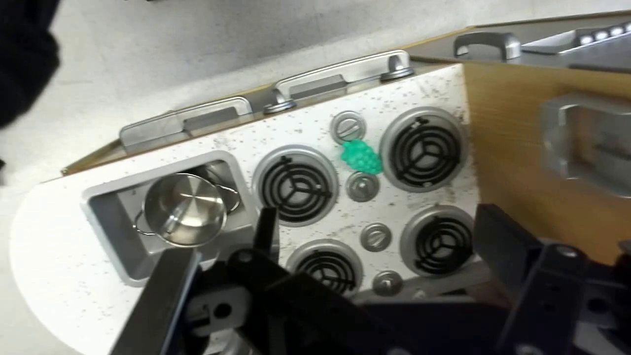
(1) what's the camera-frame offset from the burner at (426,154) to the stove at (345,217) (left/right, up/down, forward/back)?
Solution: 0.114 m left, 0.098 m down, 0.048 m forward.
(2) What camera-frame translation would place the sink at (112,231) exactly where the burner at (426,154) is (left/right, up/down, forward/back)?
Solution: 0.480 m right, 0.120 m up, 0.037 m back.
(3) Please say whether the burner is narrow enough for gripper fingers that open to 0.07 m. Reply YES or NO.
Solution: NO.
